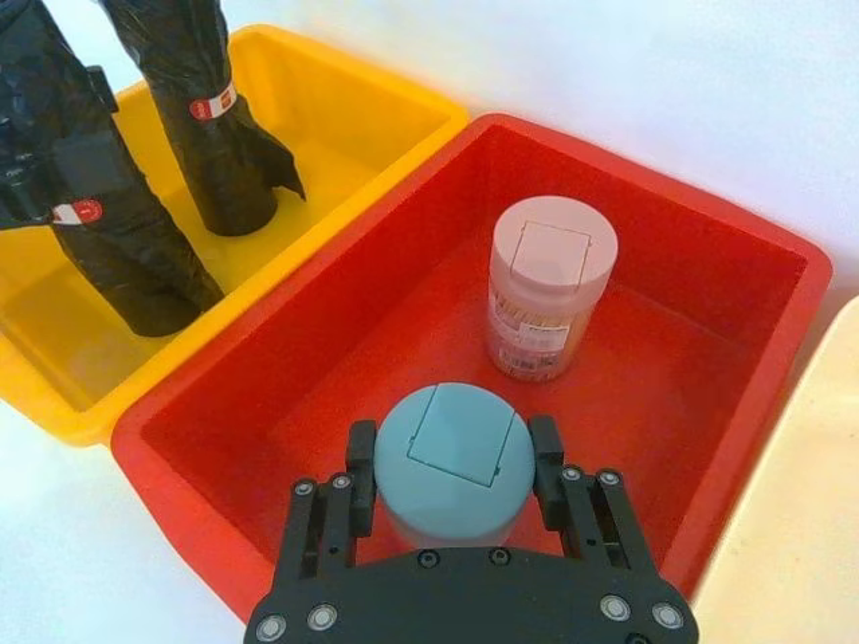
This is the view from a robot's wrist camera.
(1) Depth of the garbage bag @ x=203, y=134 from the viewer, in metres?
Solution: 0.264m
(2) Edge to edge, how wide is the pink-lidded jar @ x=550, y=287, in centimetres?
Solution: 4.6cm
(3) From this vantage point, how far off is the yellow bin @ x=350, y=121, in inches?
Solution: 13.3in
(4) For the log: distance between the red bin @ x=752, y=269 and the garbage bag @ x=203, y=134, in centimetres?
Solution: 27.1cm
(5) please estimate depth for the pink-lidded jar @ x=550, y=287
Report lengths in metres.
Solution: 0.199m
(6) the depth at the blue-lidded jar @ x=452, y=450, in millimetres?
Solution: 148mm
